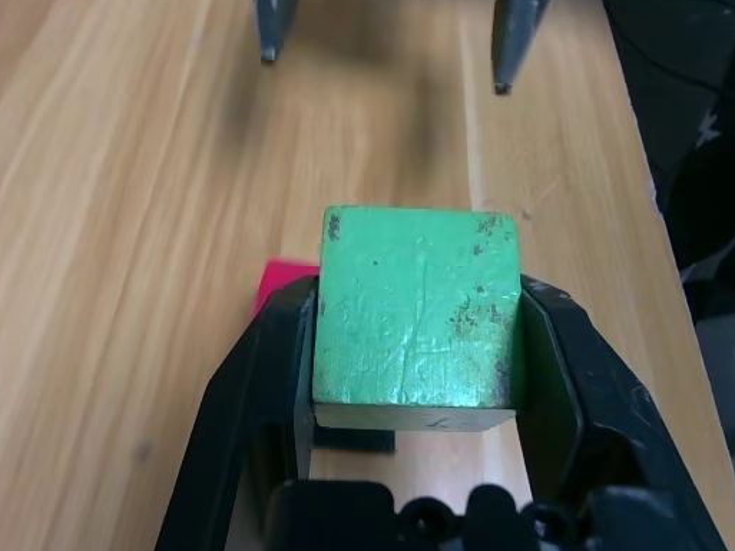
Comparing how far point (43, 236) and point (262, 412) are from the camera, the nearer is point (262, 412).
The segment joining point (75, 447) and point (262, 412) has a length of 13 cm.
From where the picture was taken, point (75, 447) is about 18 cm away.
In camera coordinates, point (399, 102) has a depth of 28 cm.
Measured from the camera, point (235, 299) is 22 cm away.
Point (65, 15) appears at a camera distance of 29 cm.
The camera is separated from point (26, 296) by 21 cm.
